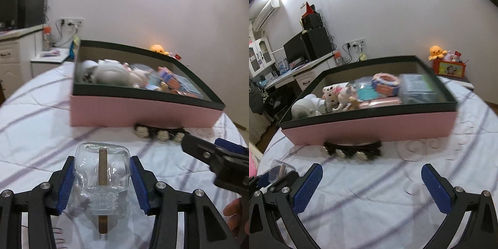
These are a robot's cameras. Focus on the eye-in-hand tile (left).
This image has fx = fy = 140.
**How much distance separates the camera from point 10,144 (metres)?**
0.110 m

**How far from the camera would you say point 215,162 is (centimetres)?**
9.4 cm

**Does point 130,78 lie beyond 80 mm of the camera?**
yes

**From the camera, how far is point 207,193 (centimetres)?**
14.0 cm

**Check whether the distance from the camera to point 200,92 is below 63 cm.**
yes

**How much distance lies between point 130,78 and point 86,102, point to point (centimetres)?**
6.5 cm

